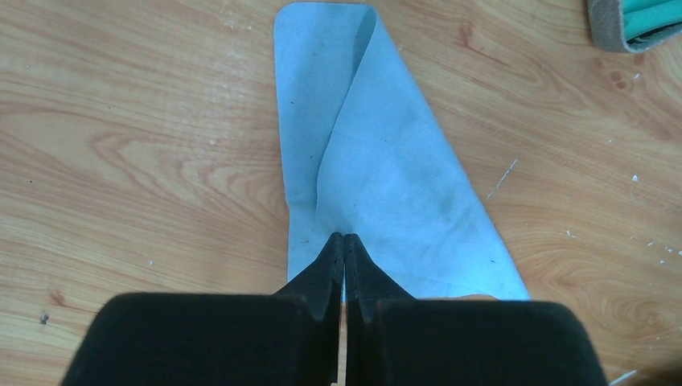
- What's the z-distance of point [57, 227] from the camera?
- It's 142 mm away.
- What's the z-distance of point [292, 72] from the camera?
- It's 129 mm away.
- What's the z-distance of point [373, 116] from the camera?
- It's 139 mm away.
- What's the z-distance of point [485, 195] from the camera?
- It's 162 mm away.
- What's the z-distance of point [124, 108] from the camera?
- It's 127 mm away.
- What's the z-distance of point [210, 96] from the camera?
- It's 129 mm away.
